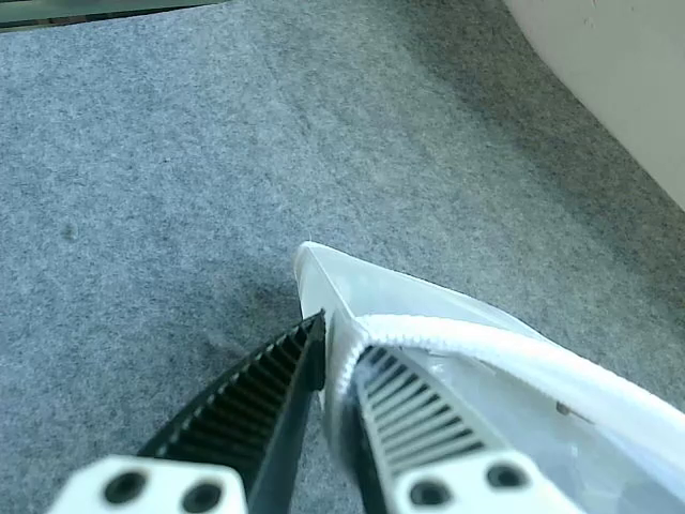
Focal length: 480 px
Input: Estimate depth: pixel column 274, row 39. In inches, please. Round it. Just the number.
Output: 17
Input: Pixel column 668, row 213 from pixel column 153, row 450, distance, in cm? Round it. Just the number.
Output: 49
